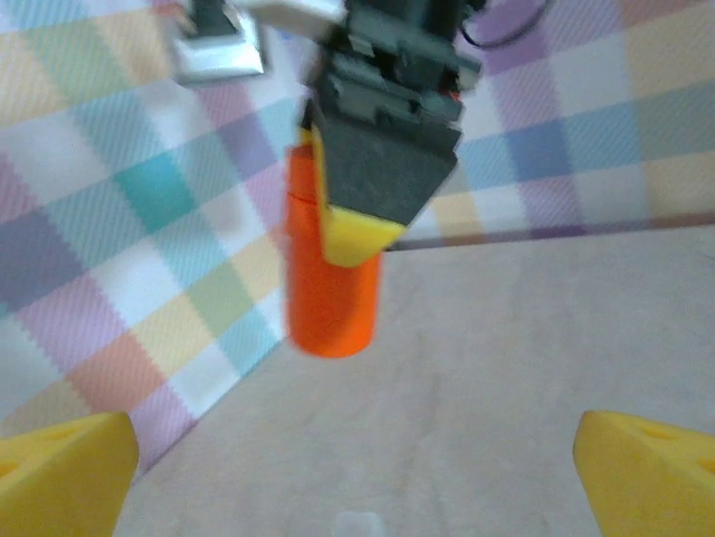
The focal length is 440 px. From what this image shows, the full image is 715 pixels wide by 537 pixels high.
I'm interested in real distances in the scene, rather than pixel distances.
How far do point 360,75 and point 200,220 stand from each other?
52.9 centimetres

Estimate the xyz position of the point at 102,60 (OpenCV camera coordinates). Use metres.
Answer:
(-0.314, -0.263, 0.547)

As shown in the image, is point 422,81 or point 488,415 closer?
point 422,81

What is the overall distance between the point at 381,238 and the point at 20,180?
0.492m

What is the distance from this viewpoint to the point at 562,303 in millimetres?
528

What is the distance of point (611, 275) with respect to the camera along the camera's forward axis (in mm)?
537

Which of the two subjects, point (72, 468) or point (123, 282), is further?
point (123, 282)

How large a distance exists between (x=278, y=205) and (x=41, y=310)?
0.377 metres

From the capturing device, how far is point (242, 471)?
0.492m

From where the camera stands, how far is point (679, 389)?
0.366 m

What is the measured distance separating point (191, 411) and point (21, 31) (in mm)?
501

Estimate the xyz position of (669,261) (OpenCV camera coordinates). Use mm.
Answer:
(378, -10, 516)

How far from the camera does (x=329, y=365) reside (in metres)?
0.612

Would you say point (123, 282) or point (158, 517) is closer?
point (158, 517)

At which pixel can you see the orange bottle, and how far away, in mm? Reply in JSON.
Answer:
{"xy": [330, 291], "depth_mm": 214}

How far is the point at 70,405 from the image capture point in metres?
0.509

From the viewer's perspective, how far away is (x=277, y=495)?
17.40 inches

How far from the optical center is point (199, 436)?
0.585 metres
